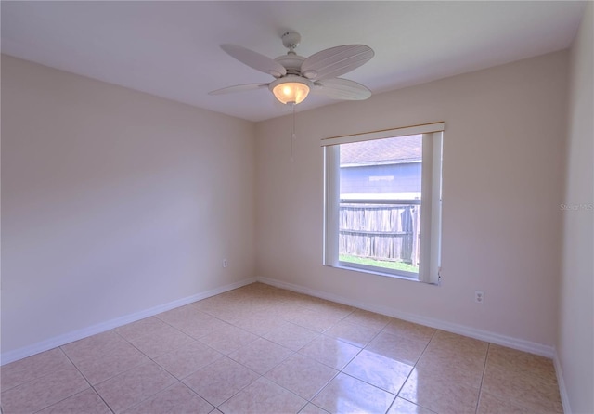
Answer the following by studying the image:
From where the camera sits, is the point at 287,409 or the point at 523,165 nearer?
the point at 287,409

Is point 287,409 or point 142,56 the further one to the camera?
point 142,56

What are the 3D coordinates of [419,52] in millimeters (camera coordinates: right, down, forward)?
(968, -1216, 2148)

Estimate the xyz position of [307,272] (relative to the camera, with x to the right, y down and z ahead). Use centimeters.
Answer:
(14, 89, 370)

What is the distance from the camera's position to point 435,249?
2.76 metres

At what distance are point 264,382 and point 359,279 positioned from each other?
1654 millimetres

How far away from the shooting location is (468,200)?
2.53 metres

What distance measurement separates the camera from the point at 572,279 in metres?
1.74

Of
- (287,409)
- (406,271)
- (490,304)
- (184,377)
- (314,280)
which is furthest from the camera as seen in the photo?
(314,280)

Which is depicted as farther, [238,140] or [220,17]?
[238,140]

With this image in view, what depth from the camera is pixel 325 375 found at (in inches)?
80.0

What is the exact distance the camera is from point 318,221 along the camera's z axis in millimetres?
3568

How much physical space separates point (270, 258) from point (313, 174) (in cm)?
145

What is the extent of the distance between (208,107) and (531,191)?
3468 millimetres

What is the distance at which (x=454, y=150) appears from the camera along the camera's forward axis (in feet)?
8.48

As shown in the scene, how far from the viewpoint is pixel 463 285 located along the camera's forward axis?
258cm

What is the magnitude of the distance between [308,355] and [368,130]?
2.37m

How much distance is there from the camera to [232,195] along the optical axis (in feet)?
12.9

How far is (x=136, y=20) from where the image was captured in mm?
1749

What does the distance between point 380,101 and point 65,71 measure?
3037 mm

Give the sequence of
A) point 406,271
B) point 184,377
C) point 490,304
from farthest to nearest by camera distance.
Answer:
1. point 406,271
2. point 490,304
3. point 184,377

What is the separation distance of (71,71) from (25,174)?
0.99 m

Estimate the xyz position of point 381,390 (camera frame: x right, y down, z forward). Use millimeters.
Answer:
(584, 1260, 1877)
